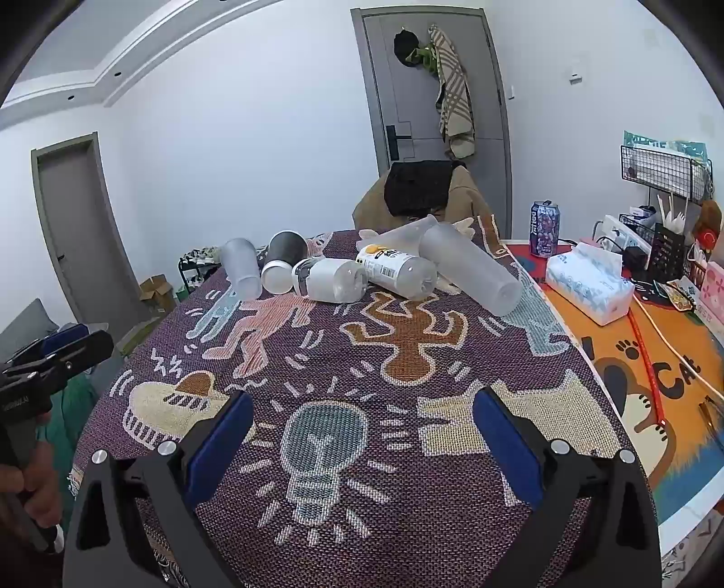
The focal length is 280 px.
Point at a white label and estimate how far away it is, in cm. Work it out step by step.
Location: (383, 264)
Endpoints: (373, 281), (389, 248)
Size in pixels = √((389 - 373)² + (281 - 248)²) = 37 px
Actual size ≈ 5.7 cm
Distance = focal length × actual size / size in pixels = 280 × 5.7 / 37 = 43.1 cm
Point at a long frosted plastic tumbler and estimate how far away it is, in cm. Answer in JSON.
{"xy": [456, 256], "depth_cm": 39.0}
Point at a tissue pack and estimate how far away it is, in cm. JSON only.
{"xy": [584, 274], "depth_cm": 30.6}
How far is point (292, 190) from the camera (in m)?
1.74
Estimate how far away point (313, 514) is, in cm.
16.7
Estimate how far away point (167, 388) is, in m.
0.30
